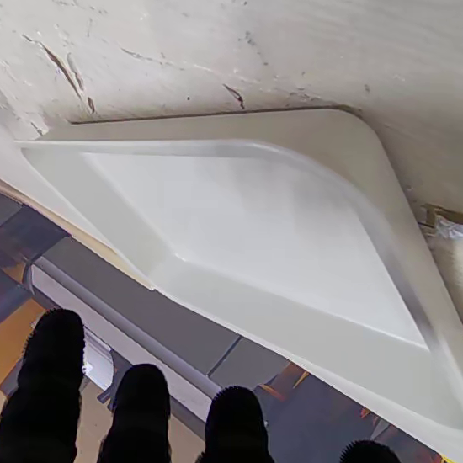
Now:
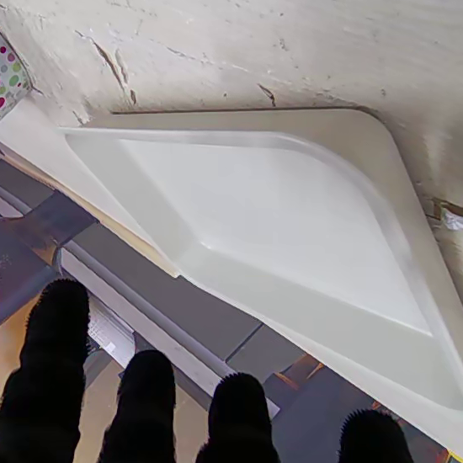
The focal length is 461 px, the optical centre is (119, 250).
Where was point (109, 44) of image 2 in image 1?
[59, 48]
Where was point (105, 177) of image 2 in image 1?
[68, 191]
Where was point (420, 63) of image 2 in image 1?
[409, 52]
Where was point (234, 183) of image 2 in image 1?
[205, 193]
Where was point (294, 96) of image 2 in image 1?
[264, 97]
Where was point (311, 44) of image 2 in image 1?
[281, 36]
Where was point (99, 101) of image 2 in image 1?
[56, 111]
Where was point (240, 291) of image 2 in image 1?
[218, 305]
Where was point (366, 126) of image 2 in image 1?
[349, 128]
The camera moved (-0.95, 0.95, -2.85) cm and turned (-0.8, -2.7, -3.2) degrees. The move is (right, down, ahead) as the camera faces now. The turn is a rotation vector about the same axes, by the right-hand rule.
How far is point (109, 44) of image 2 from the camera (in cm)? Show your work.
Same point in image 1: (59, 48)
Lens distortion: small
With the camera's turn undone = (59, 48) rotated by (0.8, 2.7, 3.2) degrees = (92, 39)
Parallax in x = 92 - 109 = -17 px
Pixels from centre = 92 - 119 = -27 px
Depth = (focal length * move right - pixels from centre * move ahead) / parallax = (461 * (-0.95) - (-27) * (-2.85)) / (-17) = (-437.95 - 76.95) / (-17) = -514.9 / (-17) = 30.3 cm
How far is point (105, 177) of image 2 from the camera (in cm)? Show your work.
Same point in image 1: (68, 191)
Lens distortion: small
With the camera's turn undone = (68, 191) rotated by (0.8, 2.7, 3.2) degrees = (93, 183)
Parallax in x = 93 - 105 = -12 px
Pixels from centre = 93 - 119 = -26 px
Depth = (focal length * move right - pixels from centre * move ahead) / parallax = (461 * (-0.95) - (-26) * (-2.85)) / (-12) = (-437.95 - 74.1) / (-12) = -512.05 / (-12) = 42.7 cm
